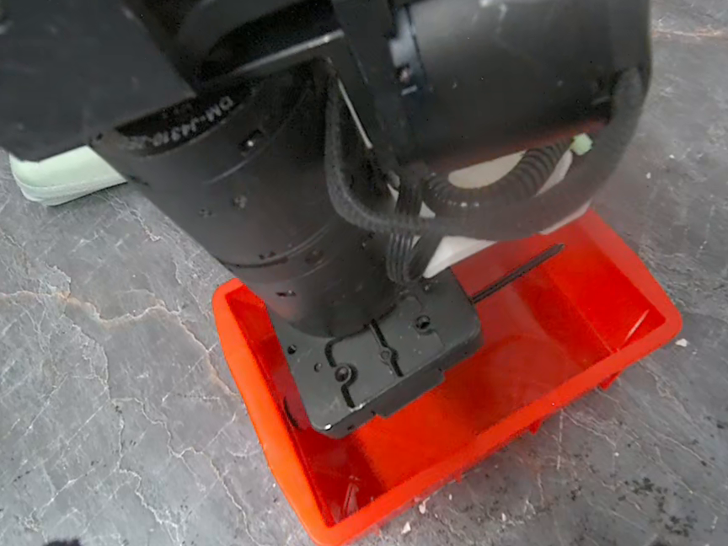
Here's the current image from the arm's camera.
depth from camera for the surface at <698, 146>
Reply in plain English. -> The estimated depth of the surface at <698, 146> from the camera is 39 cm.
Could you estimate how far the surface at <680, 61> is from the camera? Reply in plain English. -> The camera is separated from the surface at <680, 61> by 43 cm.
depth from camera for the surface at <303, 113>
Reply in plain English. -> The surface at <303, 113> lies at roughly 13 cm from the camera.
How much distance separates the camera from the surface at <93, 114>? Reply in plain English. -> From the lens, the surface at <93, 114> is about 10 cm away.
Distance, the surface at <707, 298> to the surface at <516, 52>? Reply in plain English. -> The actual distance between the surface at <707, 298> and the surface at <516, 52> is close to 30 cm.
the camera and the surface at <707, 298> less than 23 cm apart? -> no
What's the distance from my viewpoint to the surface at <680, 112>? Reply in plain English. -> From the lens, the surface at <680, 112> is about 40 cm away.
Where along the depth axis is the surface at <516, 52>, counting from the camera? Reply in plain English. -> Relative to the camera, the surface at <516, 52> sits at a depth of 10 cm.
